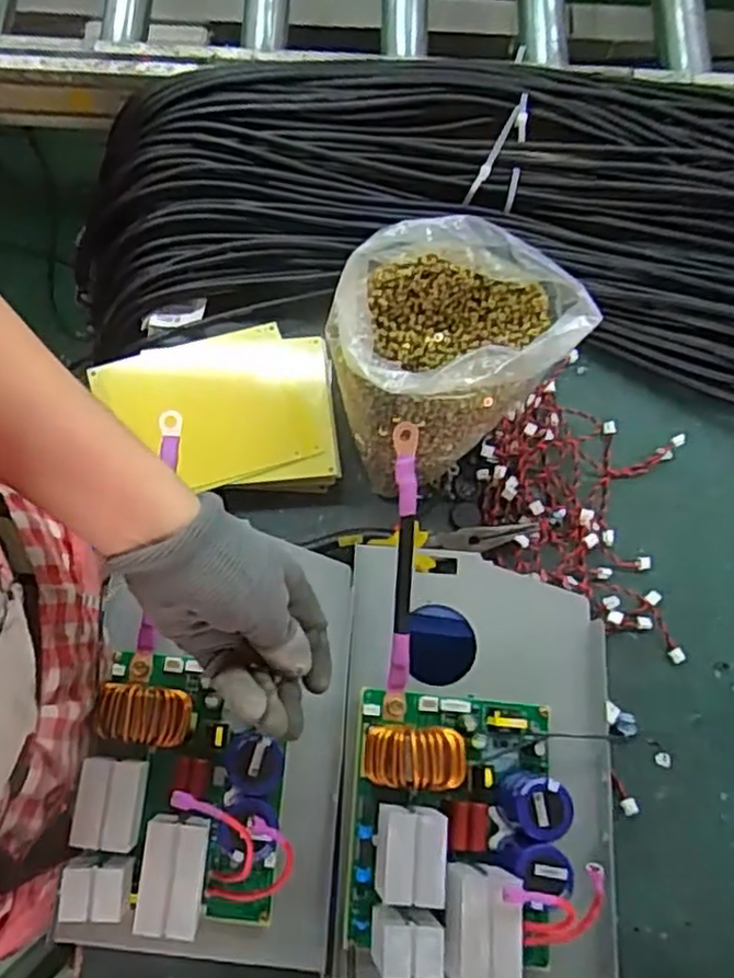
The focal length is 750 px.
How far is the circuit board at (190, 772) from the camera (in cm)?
44.5
